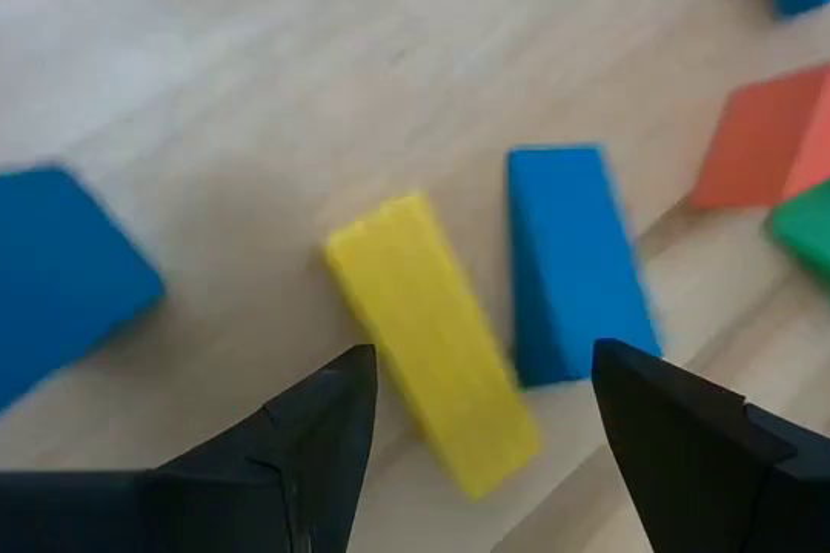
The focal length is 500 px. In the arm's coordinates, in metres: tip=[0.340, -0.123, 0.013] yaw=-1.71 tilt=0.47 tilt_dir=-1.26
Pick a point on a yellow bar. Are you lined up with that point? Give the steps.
Yellow bar: pixel (432, 341)
Where the gripper would land: (469, 362)
Gap right in the picture ≈ -0.009 m
Gap up in the picture ≈ 0.006 m
Picture right, in the arm's axes = (cos(yaw), sin(yaw)) = (cos(-1.71), sin(-1.71)) = (-0.139, -0.990)
Picture up, in the arm's axes = (-sin(yaw), cos(yaw)) = (0.990, -0.139)
Move = gap right × picture right + gap up × picture up = -0.009 × (-0.139, -0.990) + 0.006 × (0.990, -0.139) = (0.007, 0.008) m
Target = tip + move = (0.340, -0.123) + (0.007, 0.008) = (0.347, -0.115) m
Distance to move = √(0.007² + 0.008²) = 0.011 m
Lined up (within 0.02 m)? 0.011 < 0.02, so yes
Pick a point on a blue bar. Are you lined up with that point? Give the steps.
Blue bar: pixel (575, 263)
Where the gripper would land: (469, 362)
Gap right in the picture ≈ 0.029 m
Gap up in the picture ≈ 0.021 m
Picture right, in the arm's axes = (cos(yaw), sin(yaw)) = (cos(-1.71), sin(-1.71)) = (-0.139, -0.990)
Picture up, in the arm's axes = (-sin(yaw), cos(yaw)) = (0.990, -0.139)
Move = gap right × picture right + gap up × picture up = 0.029 × (-0.139, -0.990) + 0.021 × (0.990, -0.139) = (0.017, -0.032) m
Target = tip + move = (0.340, -0.123) + (0.017, -0.032) = (0.357, -0.155) m
Distance to move = √(0.017² + (-0.032)²) = 0.036 m
Lined up (within 0.02 m)? 0.036 ≥ 0.02, so no
